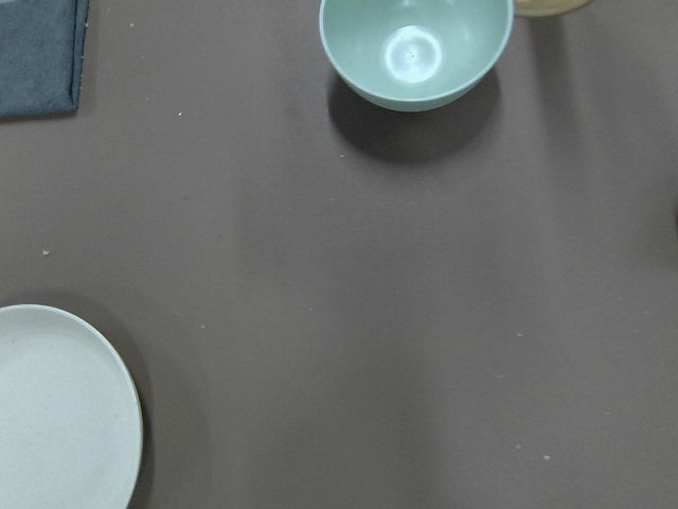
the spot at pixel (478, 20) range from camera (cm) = 36
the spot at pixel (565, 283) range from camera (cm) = 35
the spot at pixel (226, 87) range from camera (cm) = 41
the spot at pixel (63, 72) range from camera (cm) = 43
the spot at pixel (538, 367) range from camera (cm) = 34
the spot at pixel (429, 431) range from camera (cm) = 34
